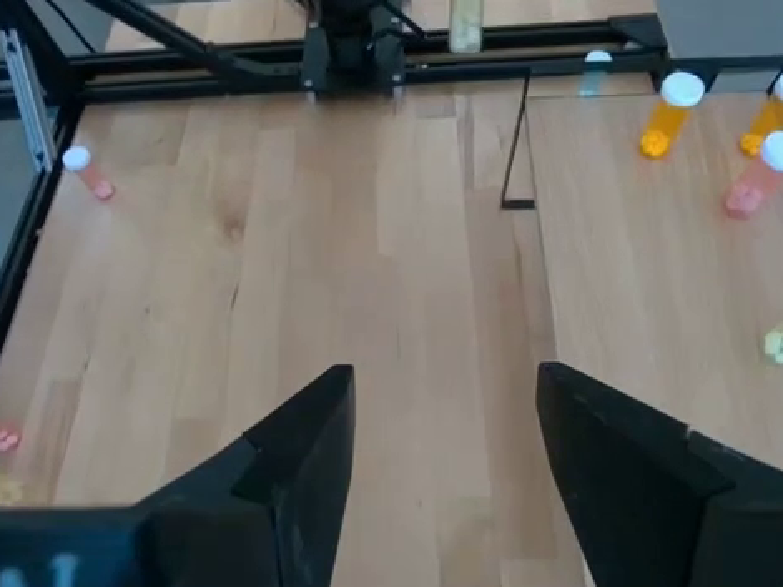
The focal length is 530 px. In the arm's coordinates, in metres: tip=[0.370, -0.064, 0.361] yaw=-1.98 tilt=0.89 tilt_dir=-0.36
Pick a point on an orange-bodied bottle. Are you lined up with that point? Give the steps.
Orange-bodied bottle: pixel (682, 90)
Where the gripper would land, going straight down: (442, 547)
Error right in the picture: about 0.171 m
Error up in the picture: about 0.257 m
Picture right, in the arm's axes = (cos(yaw), sin(yaw)) = (cos(-1.98), sin(-1.98)) = (-0.398, -0.917)
Picture up, in the arm's axes = (-sin(yaw), cos(yaw)) = (0.917, -0.398)
Move = error right * picture right + error up * picture up = 0.171 * (-0.398, -0.917) + 0.257 * (0.917, -0.398) = (0.168, -0.259) m
Target = tip + move = (0.370, -0.064) + (0.168, -0.259) = (0.538, -0.323) m
Distance to move = sqrt(0.168^2 + (-0.259)^2) = 0.309 m
Lined up (within 0.02 m)? 0.309 >= 0.02, so no
